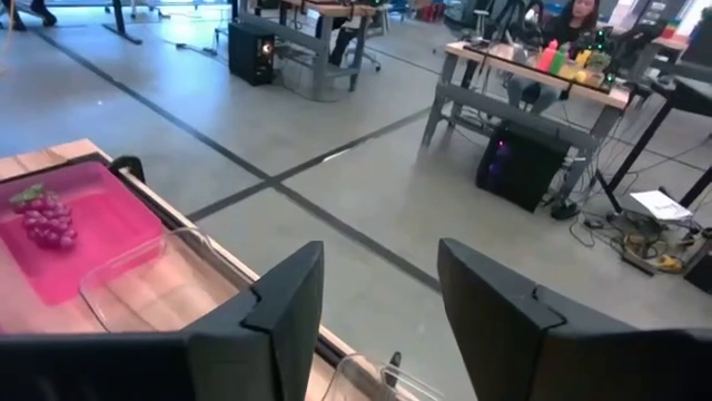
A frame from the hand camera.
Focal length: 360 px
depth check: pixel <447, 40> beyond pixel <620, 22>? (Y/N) Y
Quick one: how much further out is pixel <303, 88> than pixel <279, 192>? 1.33 meters
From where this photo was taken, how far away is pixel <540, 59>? 2.47 meters
